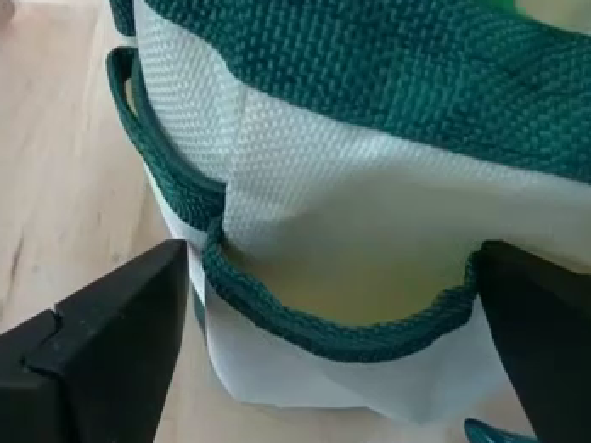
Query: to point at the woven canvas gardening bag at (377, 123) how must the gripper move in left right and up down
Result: 2mm to the right, then 36mm up.
